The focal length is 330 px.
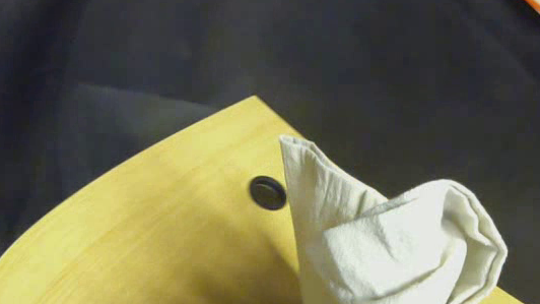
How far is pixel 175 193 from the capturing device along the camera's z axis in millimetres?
395

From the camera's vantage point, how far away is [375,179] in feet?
1.625

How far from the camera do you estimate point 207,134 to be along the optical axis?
48.8cm

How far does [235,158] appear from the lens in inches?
18.88

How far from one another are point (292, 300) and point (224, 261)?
0.095 m

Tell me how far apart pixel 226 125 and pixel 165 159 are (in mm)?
132

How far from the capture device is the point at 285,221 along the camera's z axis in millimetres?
433

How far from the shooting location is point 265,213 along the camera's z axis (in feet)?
1.413

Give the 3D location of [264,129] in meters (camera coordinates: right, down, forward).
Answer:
(-0.010, -0.041, 0.548)

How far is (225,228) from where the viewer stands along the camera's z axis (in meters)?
0.394

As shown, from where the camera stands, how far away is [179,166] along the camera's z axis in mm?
426

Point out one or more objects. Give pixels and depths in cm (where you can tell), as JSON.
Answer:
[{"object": "trousers", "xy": [400, 259], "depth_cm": 9.6}, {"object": "table", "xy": [155, 280]}]

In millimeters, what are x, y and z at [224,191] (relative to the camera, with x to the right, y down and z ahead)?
(-62, 57, 430)
